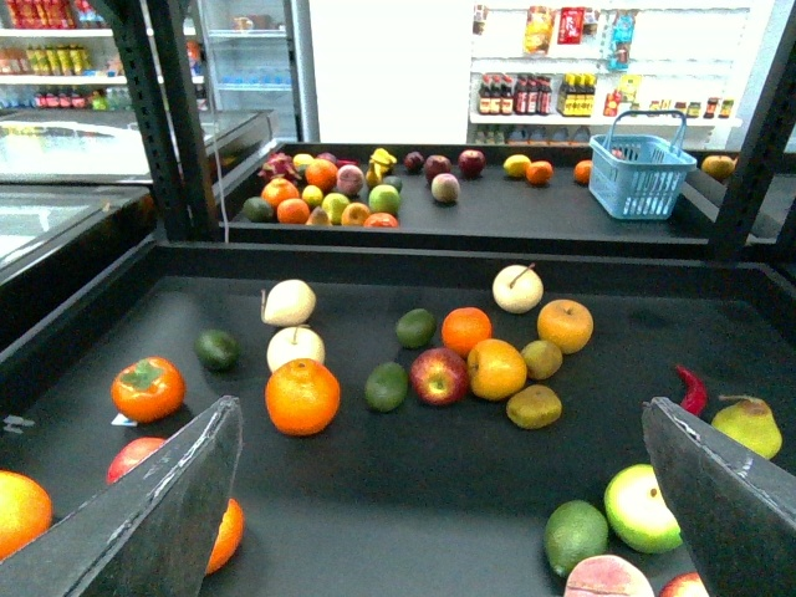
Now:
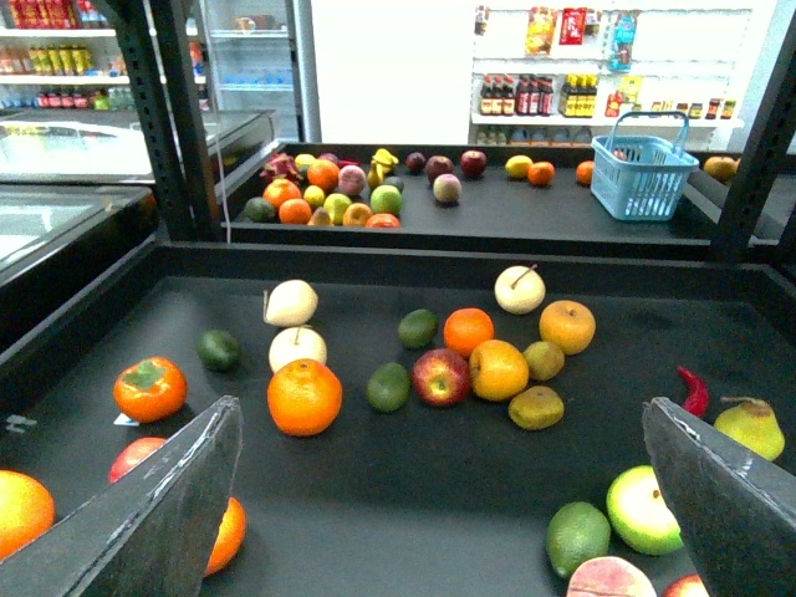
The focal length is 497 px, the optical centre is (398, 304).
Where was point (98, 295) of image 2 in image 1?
[96, 295]
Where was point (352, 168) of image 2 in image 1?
[350, 168]
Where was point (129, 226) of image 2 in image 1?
[127, 226]
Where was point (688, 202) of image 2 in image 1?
[686, 201]
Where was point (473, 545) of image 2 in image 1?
[471, 544]
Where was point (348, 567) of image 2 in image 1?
[346, 567]
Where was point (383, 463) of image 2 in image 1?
[381, 462]
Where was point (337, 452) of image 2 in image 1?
[335, 451]
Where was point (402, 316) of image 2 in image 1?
[400, 315]
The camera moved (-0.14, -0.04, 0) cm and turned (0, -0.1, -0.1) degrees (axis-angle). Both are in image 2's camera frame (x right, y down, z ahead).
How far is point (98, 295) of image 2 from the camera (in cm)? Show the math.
Match in image 1: (96, 295)
Lens distortion: small
With the camera's turn undone = (96, 295) rotated by (0, 0.1, 0.1) degrees = (97, 294)
Parallax in x = 97 - 98 = -1 px, too small to triangulate
Depth by eye ≈ 85.1 cm
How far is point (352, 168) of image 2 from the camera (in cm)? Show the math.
Match in image 1: (350, 168)
Lens distortion: small
With the camera's turn undone = (350, 168) rotated by (0, 0.1, 0.1) degrees = (351, 168)
Parallax in x = 351 - 352 = -1 px, too small to triangulate
Depth by eye ≈ 173.4 cm
